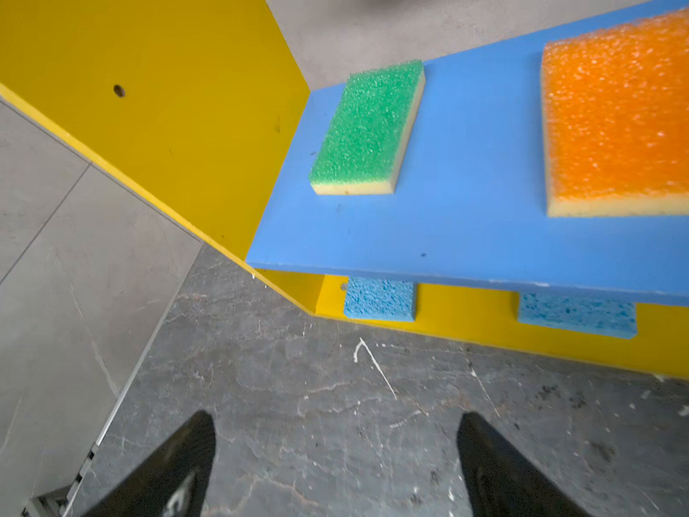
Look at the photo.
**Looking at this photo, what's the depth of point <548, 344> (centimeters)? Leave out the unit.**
25.0

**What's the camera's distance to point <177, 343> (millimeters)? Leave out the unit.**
440

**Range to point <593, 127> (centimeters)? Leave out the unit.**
15.6

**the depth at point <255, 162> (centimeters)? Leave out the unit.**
25.4

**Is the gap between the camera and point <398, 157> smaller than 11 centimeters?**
no

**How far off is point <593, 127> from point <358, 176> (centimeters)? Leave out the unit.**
13.4

